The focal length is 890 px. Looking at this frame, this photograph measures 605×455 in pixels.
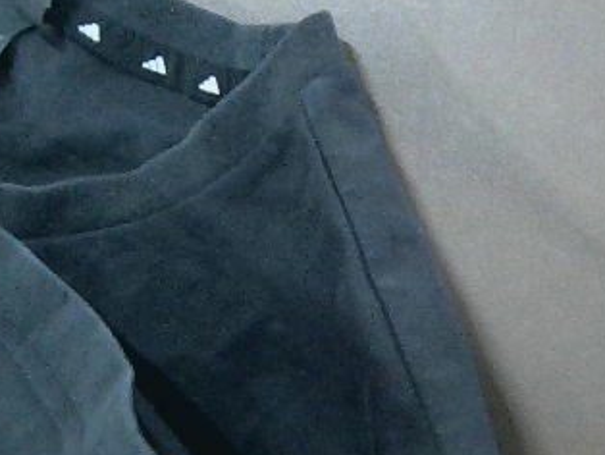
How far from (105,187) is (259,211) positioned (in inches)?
1.77

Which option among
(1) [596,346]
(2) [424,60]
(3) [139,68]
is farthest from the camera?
(3) [139,68]

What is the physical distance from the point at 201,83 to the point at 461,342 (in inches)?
4.17

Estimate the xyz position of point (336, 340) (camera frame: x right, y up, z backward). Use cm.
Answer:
(0.8, -2.8, -22.2)

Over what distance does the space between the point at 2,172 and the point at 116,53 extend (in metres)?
0.049

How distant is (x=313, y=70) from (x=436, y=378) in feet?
0.291

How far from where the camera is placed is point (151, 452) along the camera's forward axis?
19.8 centimetres

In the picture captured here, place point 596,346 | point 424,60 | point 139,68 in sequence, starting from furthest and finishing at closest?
1. point 139,68
2. point 424,60
3. point 596,346

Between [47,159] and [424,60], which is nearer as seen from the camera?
[424,60]

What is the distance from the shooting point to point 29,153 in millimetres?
275

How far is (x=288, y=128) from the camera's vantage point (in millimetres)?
240

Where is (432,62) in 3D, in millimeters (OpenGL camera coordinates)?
(33, 42, -230)

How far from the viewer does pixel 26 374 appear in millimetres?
233

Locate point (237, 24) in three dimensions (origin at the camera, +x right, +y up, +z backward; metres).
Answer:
(-0.017, 0.055, -0.254)

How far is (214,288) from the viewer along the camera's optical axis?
0.238m

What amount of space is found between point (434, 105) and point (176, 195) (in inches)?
2.89

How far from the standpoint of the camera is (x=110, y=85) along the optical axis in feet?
0.892

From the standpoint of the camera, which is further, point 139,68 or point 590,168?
point 139,68

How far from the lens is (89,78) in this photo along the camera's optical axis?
27.5 cm

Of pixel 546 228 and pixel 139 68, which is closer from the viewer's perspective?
pixel 546 228

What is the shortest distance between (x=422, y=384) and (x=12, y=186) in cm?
13.3

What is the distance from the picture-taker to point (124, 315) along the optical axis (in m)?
0.244

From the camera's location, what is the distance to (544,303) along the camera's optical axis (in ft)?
0.685
